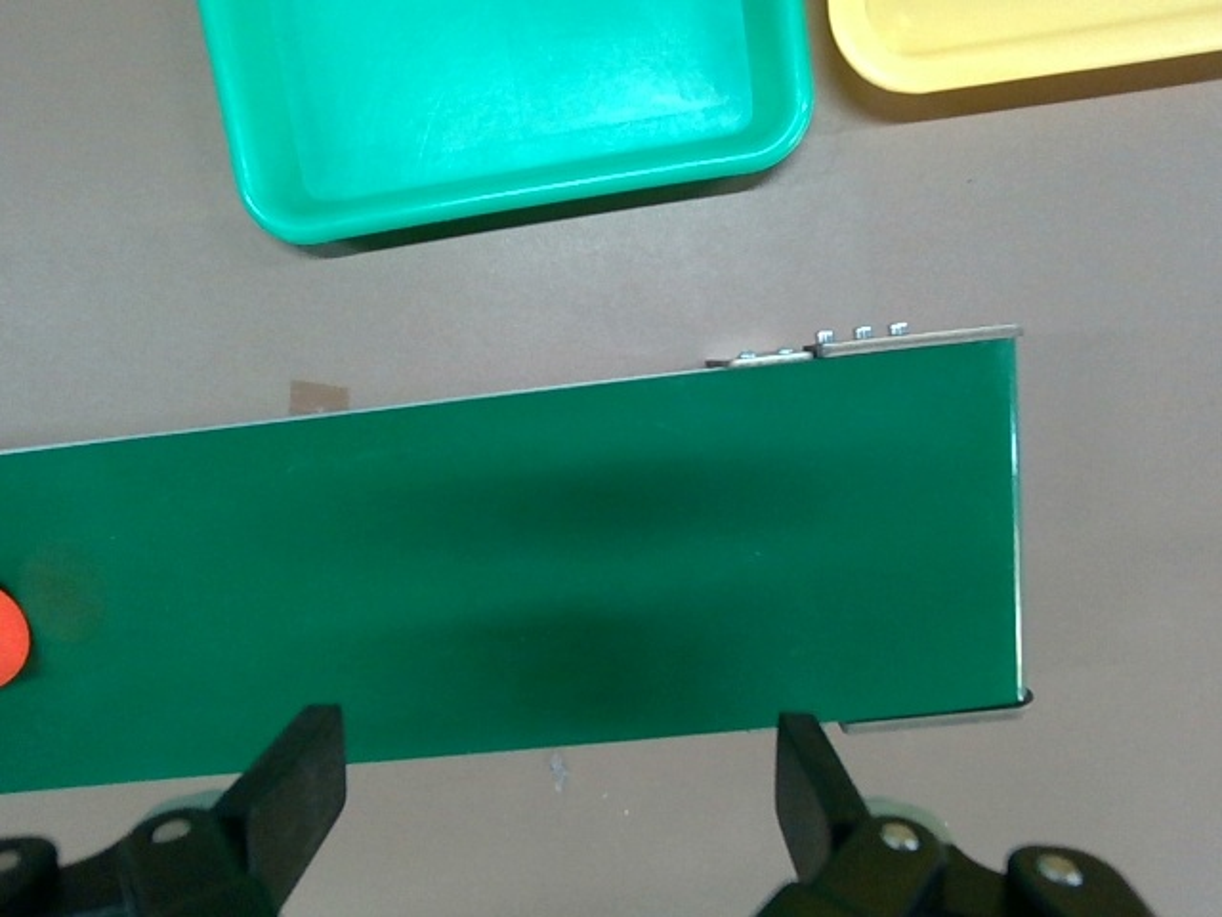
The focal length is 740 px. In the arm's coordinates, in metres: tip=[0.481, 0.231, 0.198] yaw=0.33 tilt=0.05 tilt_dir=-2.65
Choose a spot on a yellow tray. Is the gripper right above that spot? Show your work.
Yellow tray: at (1032, 39)
Where the gripper would land: (601, 570)
Error right in the picture: about 0.185 m
Error up in the picture: about 0.219 m
Picture right, in the arm's axes = (cos(yaw), sin(yaw)) = (cos(0.33), sin(0.33)) = (0.946, 0.324)
Picture up, in the arm's axes = (-sin(yaw), cos(yaw)) = (-0.324, 0.946)
Move = error right * picture right + error up * picture up = 0.185 * (0.946, 0.324) + 0.219 * (-0.324, 0.946) = (0.104, 0.267) m
Goal = tip + move = (0.481, 0.231) + (0.104, 0.267) = (0.585, 0.498) m
Length of the move = sqrt(0.104^2 + 0.267^2) = 0.287 m
Lined up (within 0.02 m)? 0.287 >= 0.02, so no
